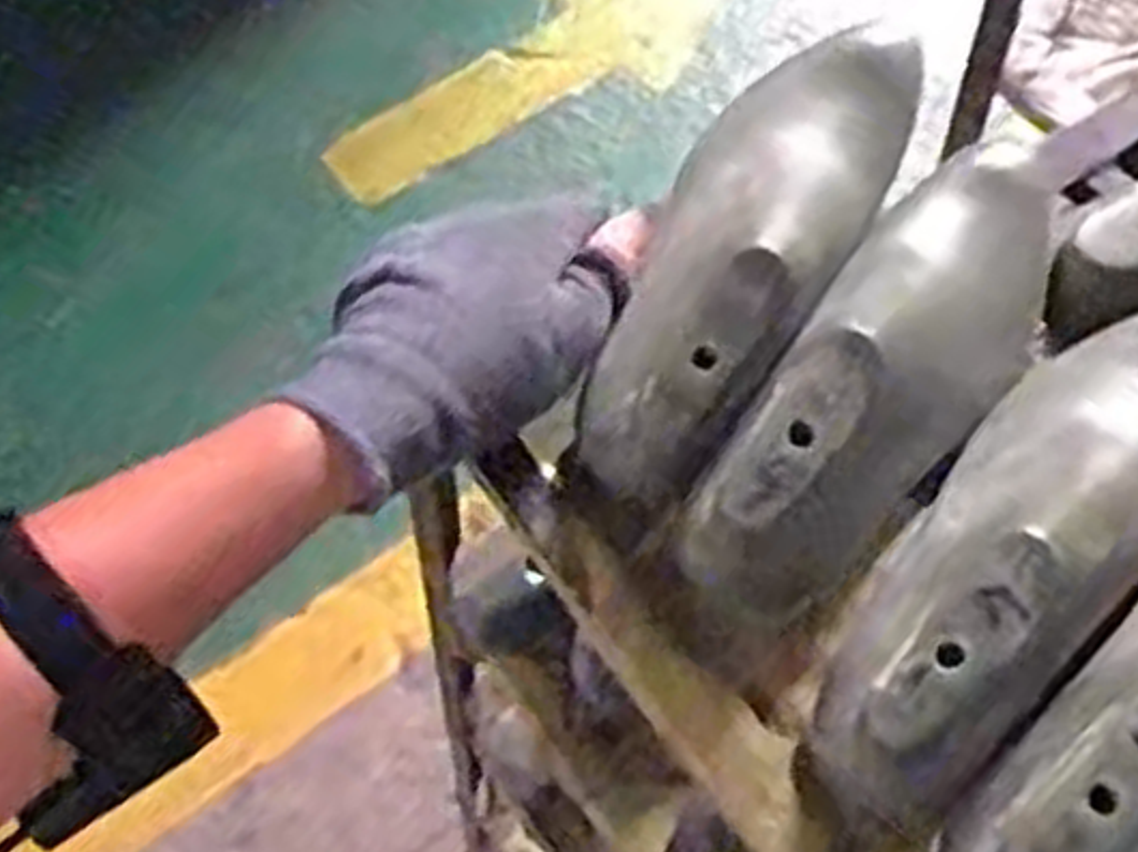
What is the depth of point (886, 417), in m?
0.535
